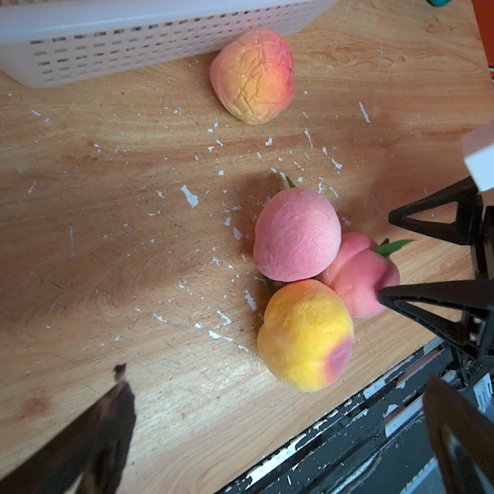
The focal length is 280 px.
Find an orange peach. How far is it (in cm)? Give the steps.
Location: (252, 75)
Endpoints: (220, 102), (291, 52)
Size in pixels = √((291 − 220)² + (102 − 52)²) = 87 px
Physical size ≈ 7.1 cm
Distance from the camera = focal length × physical size ÷ size in pixels = 280 × 7.1 ÷ 87 = 22.9 cm
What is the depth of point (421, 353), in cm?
36.1
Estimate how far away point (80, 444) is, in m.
0.072
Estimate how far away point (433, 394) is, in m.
0.086
